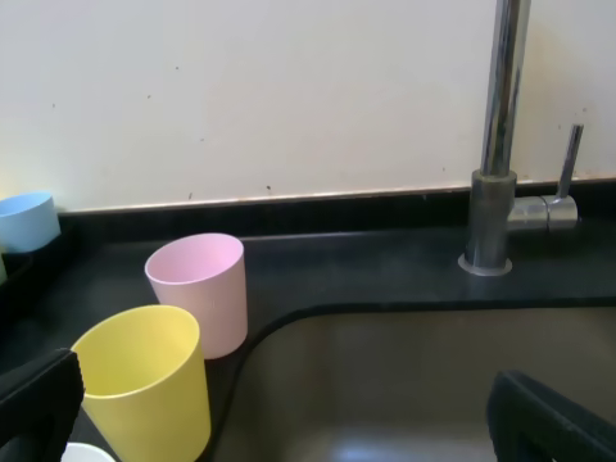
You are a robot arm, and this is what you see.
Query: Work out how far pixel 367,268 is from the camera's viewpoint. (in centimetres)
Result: Approximately 42.9 cm.
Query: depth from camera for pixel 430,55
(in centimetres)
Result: Its depth is about 43.4 cm.
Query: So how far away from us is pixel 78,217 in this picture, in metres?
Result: It's roughly 0.521 m from the lens.
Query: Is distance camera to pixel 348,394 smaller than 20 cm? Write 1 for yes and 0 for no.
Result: 0
